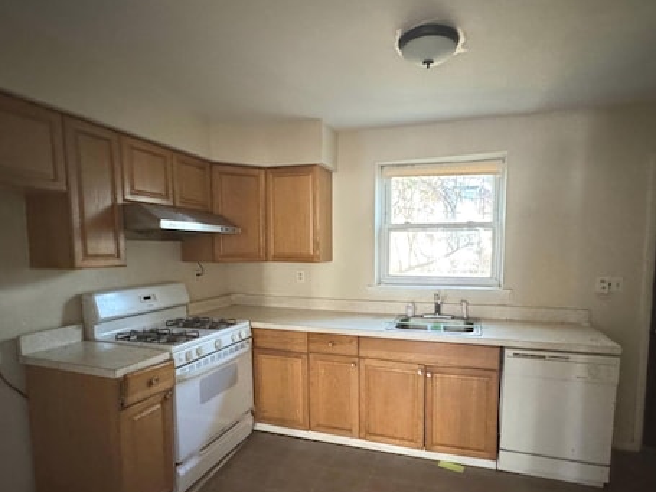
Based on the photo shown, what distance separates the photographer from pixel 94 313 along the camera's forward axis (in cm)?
231

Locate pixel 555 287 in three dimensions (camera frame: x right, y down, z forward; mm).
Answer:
(1689, 312, 2590)

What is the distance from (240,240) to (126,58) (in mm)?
1407

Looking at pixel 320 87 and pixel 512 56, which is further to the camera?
pixel 320 87

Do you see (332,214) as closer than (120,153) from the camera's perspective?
No

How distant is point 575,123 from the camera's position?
8.44 ft

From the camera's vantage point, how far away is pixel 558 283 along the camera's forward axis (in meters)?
2.58

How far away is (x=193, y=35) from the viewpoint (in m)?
1.88

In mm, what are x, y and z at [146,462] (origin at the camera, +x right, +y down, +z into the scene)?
(-933, 1130, 1911)

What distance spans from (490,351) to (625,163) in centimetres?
160

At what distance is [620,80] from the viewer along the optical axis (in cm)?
209

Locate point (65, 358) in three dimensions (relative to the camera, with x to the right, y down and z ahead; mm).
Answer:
(-1310, 579, 1945)

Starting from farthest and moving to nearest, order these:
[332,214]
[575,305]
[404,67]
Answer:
[332,214] → [575,305] → [404,67]

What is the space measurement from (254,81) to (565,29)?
163 centimetres

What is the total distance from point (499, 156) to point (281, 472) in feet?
8.91

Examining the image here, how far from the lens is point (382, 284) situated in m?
3.10

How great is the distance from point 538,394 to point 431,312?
976 millimetres

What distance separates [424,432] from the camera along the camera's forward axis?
7.82ft

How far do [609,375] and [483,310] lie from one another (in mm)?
929

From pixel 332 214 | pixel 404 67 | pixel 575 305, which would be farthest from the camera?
pixel 332 214

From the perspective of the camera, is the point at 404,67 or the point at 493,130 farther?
the point at 493,130

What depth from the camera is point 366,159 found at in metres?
3.15

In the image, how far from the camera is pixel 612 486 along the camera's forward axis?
200cm
